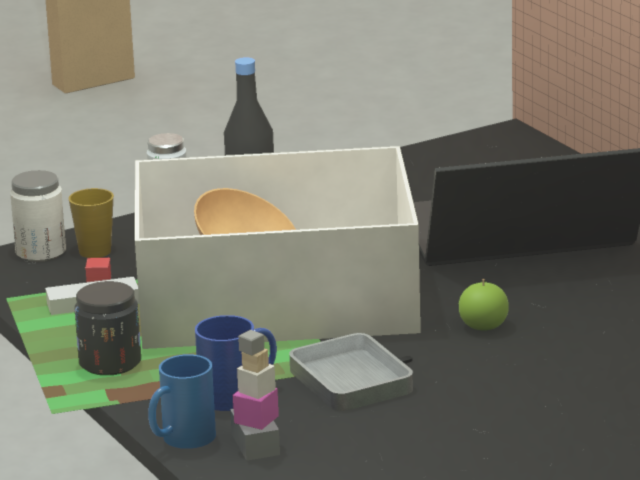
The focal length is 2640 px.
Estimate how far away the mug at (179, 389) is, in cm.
357.7
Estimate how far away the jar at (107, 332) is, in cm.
374.7
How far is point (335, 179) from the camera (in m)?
4.005
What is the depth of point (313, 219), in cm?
402.9
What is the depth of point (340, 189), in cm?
401.2
